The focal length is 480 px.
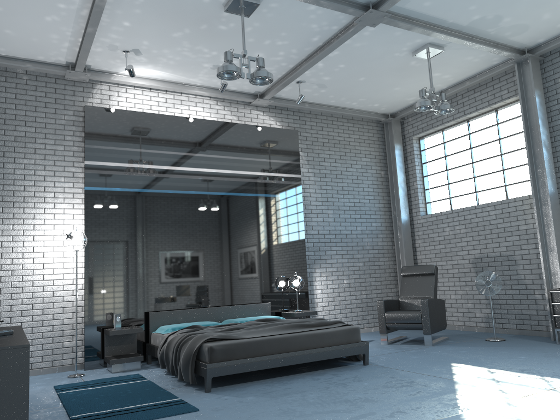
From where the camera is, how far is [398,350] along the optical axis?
6.32 meters

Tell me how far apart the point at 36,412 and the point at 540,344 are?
5.71 metres

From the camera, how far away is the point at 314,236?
828 centimetres

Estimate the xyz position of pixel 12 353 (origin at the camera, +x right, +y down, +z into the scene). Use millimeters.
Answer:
(-1637, 879, 2971)

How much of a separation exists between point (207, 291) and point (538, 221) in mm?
4704

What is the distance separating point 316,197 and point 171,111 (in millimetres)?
2811

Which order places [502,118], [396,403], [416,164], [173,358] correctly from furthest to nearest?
[416,164] > [502,118] > [173,358] > [396,403]

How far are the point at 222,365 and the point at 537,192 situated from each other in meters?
4.92

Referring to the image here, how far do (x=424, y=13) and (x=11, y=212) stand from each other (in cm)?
561

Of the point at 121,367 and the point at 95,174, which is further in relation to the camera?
the point at 95,174

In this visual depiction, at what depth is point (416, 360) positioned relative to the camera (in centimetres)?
550

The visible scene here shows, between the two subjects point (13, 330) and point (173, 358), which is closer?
point (13, 330)

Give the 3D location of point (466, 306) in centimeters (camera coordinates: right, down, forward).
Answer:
(305, 158, 794)

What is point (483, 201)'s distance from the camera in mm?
7933

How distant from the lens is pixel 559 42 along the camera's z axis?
6421 millimetres

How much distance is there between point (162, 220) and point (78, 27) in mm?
2676

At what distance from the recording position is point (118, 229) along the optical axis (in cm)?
657

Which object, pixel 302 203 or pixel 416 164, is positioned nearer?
pixel 302 203

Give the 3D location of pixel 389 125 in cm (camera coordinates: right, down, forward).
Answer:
(211, -163, 933)

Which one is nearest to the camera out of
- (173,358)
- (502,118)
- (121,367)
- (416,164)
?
(173,358)

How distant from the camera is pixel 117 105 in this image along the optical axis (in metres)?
6.98

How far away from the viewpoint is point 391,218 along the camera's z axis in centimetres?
918

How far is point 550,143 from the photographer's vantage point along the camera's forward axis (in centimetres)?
665
